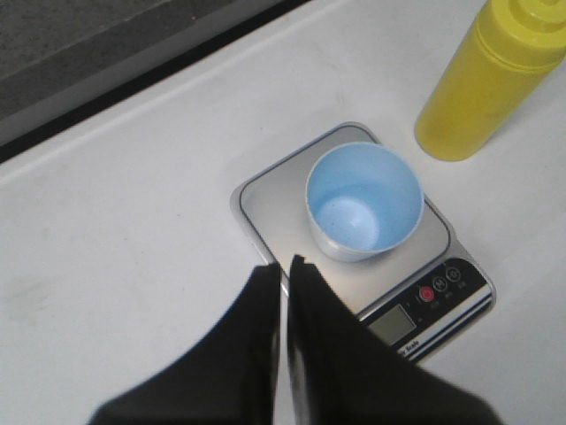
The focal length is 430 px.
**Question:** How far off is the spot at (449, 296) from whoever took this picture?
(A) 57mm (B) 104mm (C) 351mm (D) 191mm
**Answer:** C

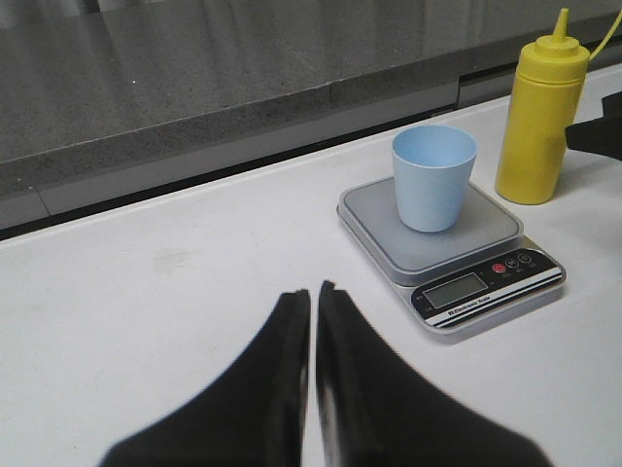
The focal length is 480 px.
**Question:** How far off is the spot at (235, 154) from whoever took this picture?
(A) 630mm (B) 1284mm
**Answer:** A

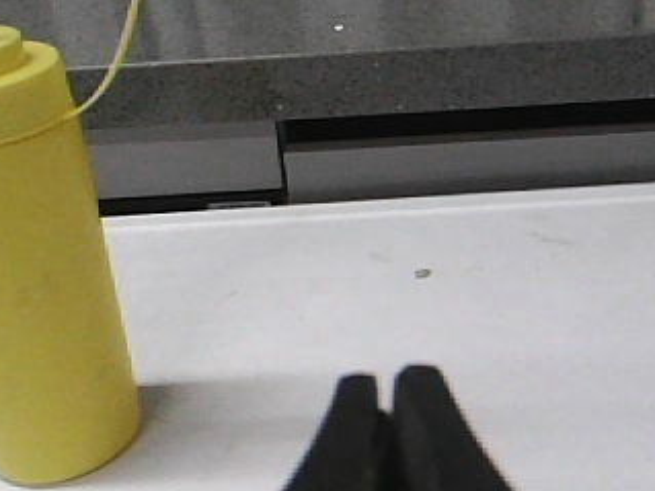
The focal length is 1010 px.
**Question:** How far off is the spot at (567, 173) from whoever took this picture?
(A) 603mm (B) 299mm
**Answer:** A

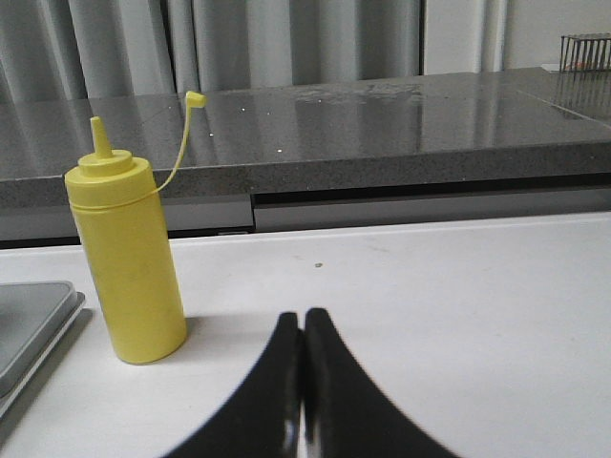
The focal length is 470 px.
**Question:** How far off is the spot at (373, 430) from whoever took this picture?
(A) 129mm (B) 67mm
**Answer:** B

